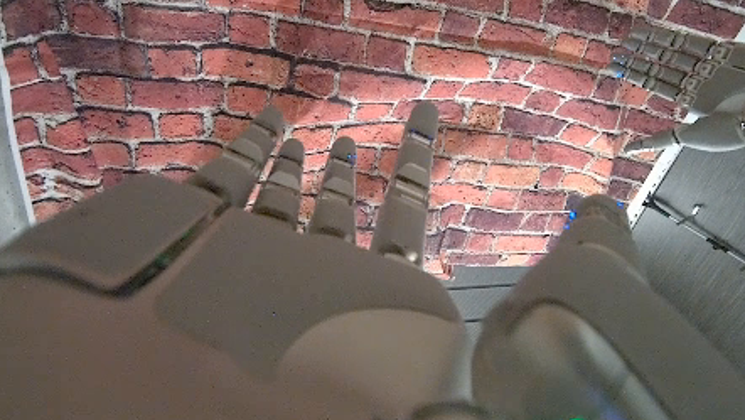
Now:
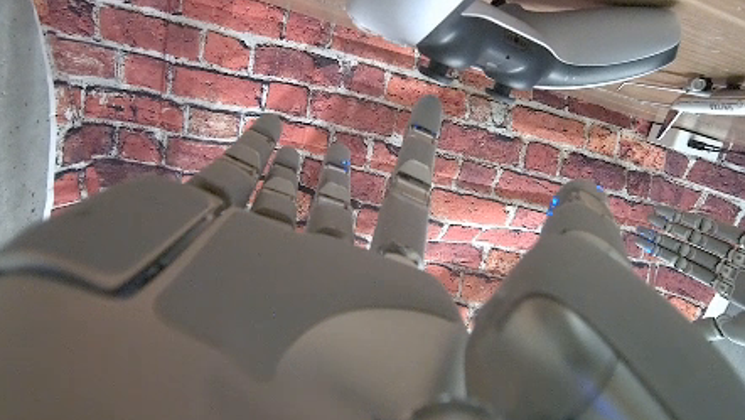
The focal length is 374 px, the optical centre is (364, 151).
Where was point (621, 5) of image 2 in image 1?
out of view
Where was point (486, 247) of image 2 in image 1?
[468, 102]
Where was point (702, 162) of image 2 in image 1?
[684, 0]
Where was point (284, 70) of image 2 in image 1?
out of view
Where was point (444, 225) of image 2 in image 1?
[427, 81]
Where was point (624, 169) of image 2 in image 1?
[608, 11]
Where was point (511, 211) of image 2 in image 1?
[494, 62]
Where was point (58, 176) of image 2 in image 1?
[6, 52]
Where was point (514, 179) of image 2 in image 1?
[498, 28]
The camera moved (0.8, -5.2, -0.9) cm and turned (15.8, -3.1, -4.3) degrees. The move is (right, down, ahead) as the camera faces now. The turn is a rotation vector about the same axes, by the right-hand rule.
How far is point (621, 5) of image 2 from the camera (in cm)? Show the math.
In image 1: out of view, so can't triangulate
Estimated depth ~ 18.8 cm
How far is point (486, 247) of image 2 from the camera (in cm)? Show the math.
In image 1: (468, 102)
Lens distortion: small, but non-square pixels can throw off triangulation
Estimated depth ~ 89.8 cm
